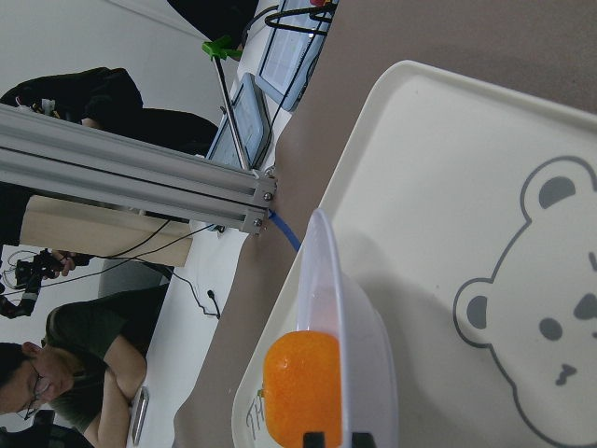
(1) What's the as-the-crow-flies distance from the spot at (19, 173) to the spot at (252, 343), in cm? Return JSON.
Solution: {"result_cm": 27.8}
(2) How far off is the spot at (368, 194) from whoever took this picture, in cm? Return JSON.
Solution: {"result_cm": 32.0}
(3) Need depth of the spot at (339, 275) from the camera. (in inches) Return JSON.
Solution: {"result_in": 8.2}
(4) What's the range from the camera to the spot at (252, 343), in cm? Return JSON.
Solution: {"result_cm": 45.1}
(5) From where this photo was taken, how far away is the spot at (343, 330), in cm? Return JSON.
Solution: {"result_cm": 18.2}
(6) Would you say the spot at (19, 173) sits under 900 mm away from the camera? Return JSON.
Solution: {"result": true}
